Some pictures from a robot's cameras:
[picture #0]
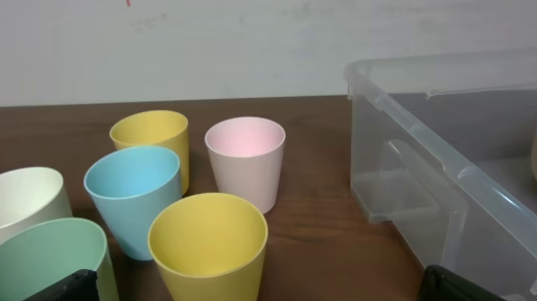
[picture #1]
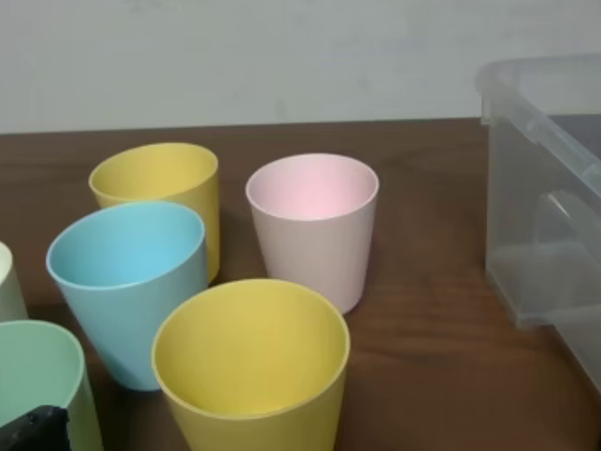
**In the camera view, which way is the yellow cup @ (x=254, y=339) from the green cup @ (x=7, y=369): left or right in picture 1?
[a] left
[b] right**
[b]

